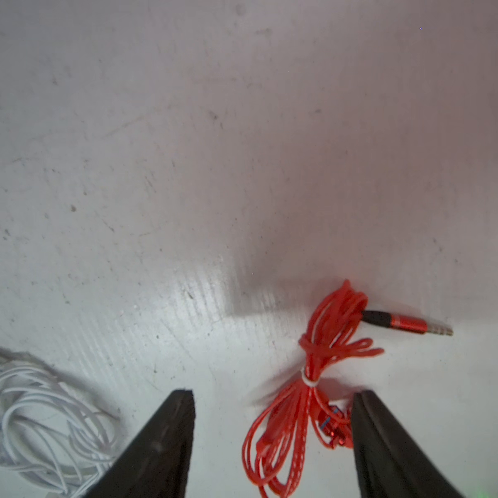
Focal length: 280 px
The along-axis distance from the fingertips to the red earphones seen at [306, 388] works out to 2.3 cm.
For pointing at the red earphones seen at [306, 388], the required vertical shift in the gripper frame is down.
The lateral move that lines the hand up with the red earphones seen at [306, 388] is 1.2 cm right.
